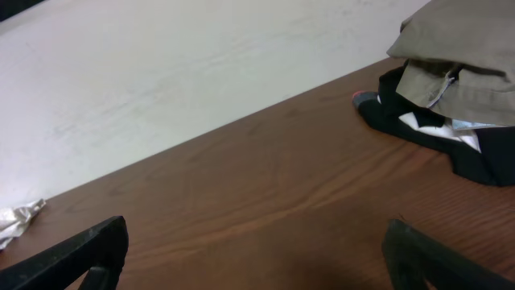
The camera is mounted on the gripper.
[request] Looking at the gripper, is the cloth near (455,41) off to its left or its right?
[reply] right
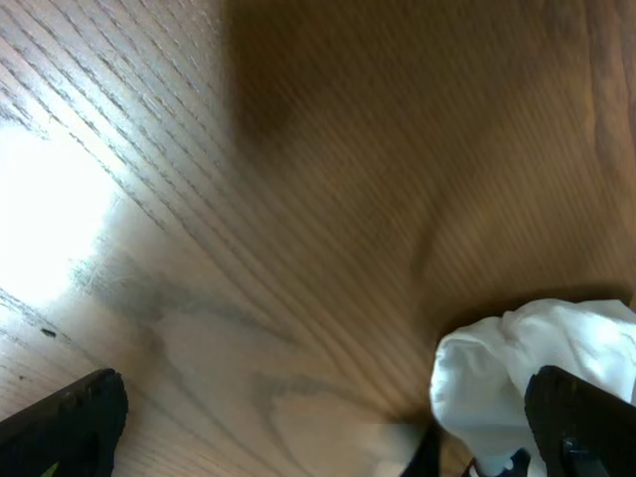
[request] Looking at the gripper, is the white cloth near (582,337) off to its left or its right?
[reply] right
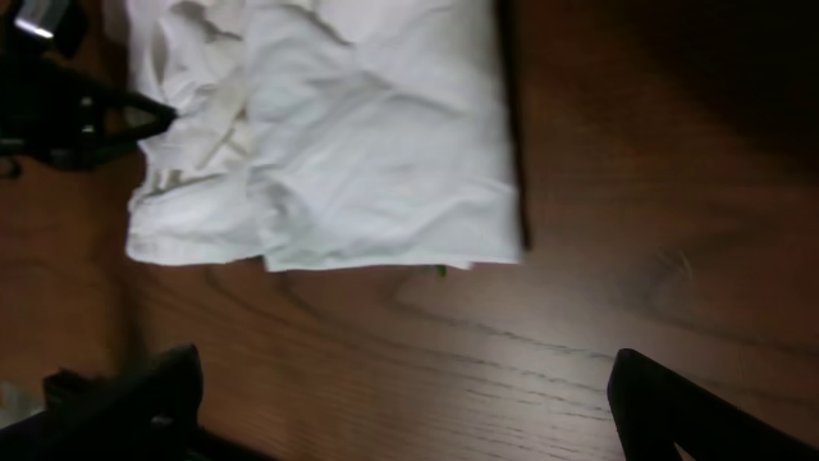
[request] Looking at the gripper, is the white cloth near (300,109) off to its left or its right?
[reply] left
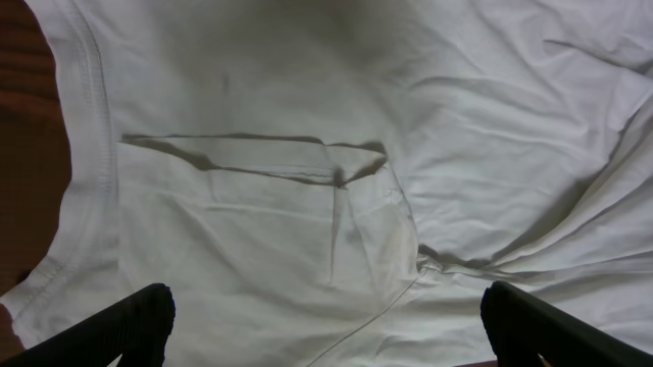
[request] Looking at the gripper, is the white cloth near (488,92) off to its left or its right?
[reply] right
